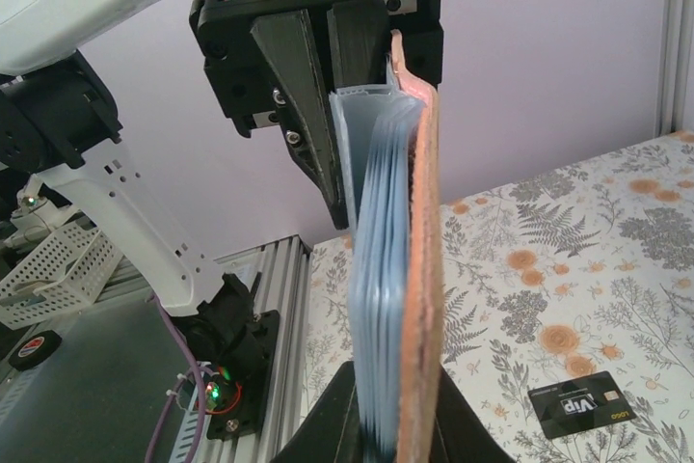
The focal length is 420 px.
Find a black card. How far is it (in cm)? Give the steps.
Pixel: (580, 404)
Edges: (537, 416), (622, 394)
Size in pixels = sqrt((622 - 537)^2 + (416 - 394)^2) = 88 px
Actual size: about 8.5 cm
Depth = focal length * actual size / size in pixels = 420 * 8.5 / 88 = 40.6 cm
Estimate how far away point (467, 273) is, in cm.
60.1
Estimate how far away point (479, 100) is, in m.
0.704
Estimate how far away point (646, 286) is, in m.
0.490
